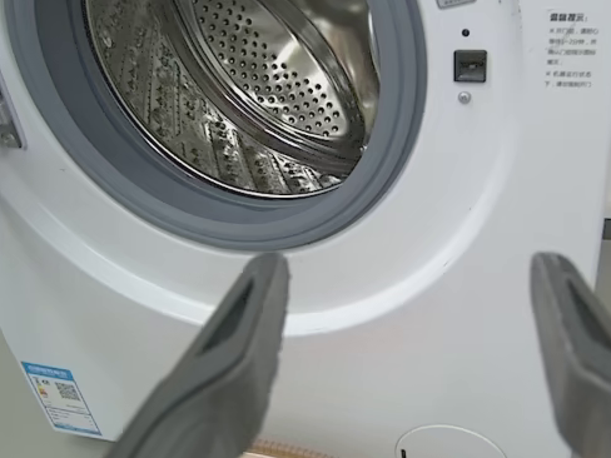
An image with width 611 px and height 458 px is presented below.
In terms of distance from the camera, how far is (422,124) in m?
0.448

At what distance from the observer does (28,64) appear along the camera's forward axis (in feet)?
1.789

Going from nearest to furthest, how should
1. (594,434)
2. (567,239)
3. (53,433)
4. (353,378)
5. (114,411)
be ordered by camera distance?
(594,434)
(567,239)
(353,378)
(114,411)
(53,433)

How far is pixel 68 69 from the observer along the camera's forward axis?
0.563m

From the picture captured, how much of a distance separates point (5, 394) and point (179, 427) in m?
0.976

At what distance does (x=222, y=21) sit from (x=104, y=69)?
296 millimetres

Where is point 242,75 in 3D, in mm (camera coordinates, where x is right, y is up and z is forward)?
(-87, 212, 881)

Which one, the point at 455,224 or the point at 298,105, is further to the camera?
the point at 298,105

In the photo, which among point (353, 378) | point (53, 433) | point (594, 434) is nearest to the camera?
point (594, 434)

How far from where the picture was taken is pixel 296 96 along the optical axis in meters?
0.872

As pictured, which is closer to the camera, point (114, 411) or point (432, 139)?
point (432, 139)

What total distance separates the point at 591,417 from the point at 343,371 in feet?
1.670

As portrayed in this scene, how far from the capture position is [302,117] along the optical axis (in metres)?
0.883

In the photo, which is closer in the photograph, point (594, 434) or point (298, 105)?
point (594, 434)

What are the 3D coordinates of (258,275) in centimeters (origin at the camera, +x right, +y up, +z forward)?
(-0.8, -0.8, 10.6)

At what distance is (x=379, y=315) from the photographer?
0.528m

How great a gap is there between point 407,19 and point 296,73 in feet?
1.510

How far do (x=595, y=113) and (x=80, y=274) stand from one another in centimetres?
48.8

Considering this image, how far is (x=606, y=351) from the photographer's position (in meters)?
0.086

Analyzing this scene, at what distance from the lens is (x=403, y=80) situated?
43.4cm

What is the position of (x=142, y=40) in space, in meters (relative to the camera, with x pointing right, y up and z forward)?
(-0.205, 0.239, 0.823)

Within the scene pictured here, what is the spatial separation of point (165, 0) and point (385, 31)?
52.1cm

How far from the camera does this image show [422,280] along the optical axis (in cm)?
49.9
